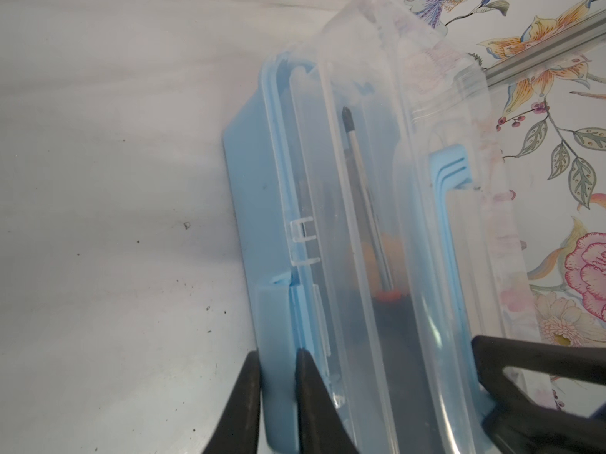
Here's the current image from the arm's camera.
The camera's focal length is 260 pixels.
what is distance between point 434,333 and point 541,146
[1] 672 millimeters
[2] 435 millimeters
1
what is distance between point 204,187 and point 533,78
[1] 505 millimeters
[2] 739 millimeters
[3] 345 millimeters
2
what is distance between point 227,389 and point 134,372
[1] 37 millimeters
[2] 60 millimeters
2
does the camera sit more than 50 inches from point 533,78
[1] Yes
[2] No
2
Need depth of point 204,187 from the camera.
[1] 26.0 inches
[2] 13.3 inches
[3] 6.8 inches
3
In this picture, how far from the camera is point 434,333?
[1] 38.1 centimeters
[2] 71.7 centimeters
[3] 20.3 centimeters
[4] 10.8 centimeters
4
